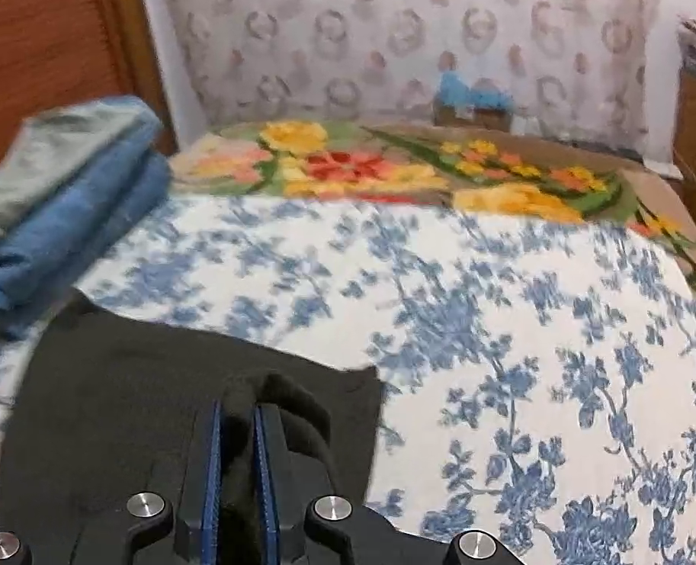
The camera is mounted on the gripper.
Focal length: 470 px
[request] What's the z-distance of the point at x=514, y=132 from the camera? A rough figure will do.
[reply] I'd estimate 1.87 metres.
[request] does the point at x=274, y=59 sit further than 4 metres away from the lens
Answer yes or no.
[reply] no
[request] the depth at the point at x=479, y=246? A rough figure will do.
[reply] Close to 0.38 metres.
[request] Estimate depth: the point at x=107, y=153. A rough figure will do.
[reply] About 0.38 metres from the camera.
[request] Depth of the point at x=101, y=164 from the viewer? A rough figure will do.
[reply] It's about 0.37 metres away.
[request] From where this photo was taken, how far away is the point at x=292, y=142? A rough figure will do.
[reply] Somewhere near 1.33 metres.
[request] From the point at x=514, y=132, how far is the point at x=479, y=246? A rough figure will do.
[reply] About 1.73 metres apart.
